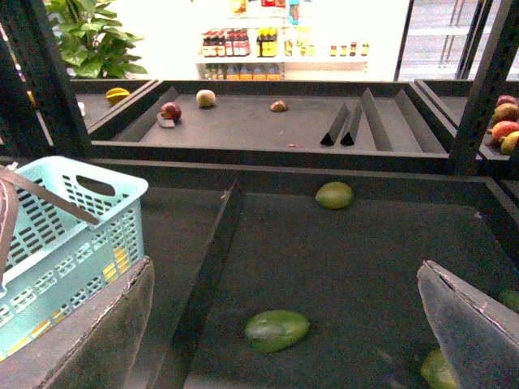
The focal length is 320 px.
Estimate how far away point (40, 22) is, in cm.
79.7
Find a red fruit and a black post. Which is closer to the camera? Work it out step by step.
Red fruit: at (170, 111), depth: about 132.0 cm
Black post: at (499, 52), depth: about 66.1 cm
Compare the depths: 66.1 < 132.0
Answer: black post
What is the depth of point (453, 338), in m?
0.085
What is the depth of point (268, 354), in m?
0.504
